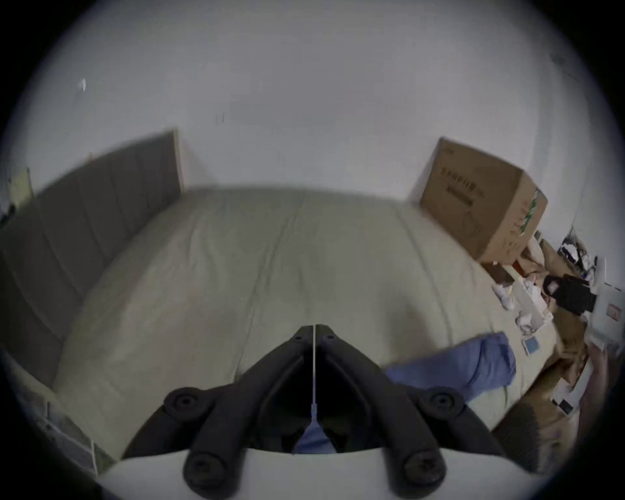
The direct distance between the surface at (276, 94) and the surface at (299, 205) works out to 22.8 inches.
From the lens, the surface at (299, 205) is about 33.5 inches away.
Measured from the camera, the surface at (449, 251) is 25.8 inches away.
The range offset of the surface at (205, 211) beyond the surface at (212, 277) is 12.5 inches.
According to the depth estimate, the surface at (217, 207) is 31.2 inches from the camera.
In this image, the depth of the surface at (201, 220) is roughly 26.8 inches.
